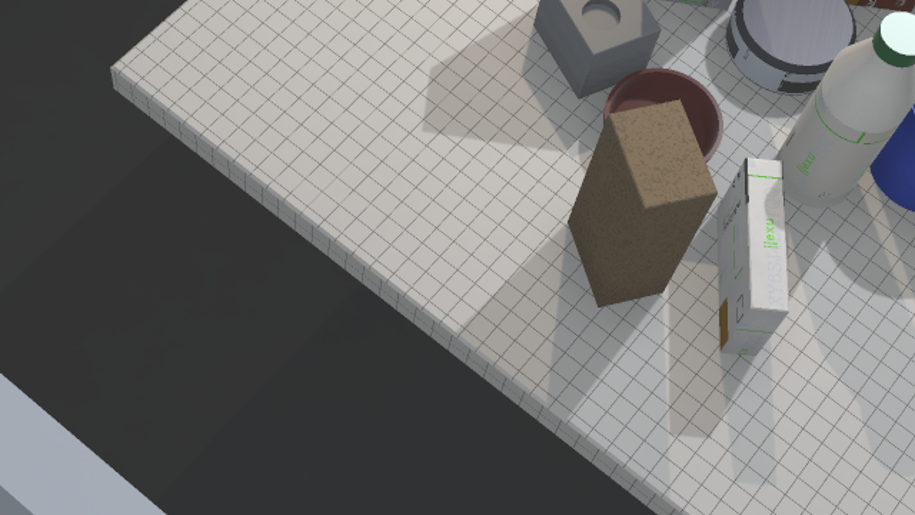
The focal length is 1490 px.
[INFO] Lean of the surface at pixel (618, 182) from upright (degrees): 0
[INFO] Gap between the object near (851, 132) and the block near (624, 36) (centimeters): 10.6
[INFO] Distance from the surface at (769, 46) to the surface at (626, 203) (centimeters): 22.3
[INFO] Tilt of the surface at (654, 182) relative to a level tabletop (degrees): 0
